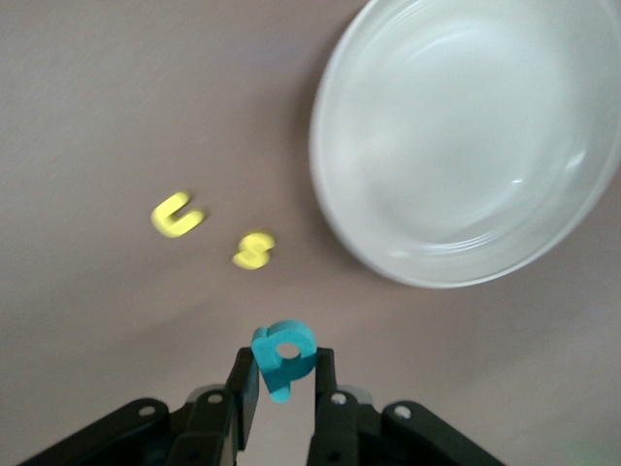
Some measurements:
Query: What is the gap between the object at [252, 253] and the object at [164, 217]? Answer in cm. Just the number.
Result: 2.8
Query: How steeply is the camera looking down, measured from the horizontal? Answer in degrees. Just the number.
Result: 67
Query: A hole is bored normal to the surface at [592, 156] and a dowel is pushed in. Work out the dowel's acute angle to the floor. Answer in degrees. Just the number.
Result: 44
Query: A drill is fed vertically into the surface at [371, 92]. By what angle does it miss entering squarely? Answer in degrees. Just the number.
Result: 8
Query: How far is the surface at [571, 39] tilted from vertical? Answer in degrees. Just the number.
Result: 58
